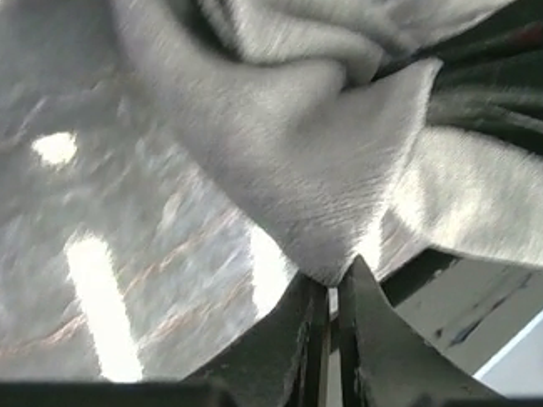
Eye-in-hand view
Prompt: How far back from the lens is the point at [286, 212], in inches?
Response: It's roughly 5.4 in from the lens.

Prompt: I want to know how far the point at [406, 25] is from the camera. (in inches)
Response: It's roughly 8.2 in from the lens.

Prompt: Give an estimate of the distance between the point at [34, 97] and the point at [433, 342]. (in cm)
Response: It comes to 26.1 cm.

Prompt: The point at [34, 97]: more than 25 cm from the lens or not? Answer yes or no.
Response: No

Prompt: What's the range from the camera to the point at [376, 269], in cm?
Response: 27.7 cm.

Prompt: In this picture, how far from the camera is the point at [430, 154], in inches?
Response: It's 8.5 in away.

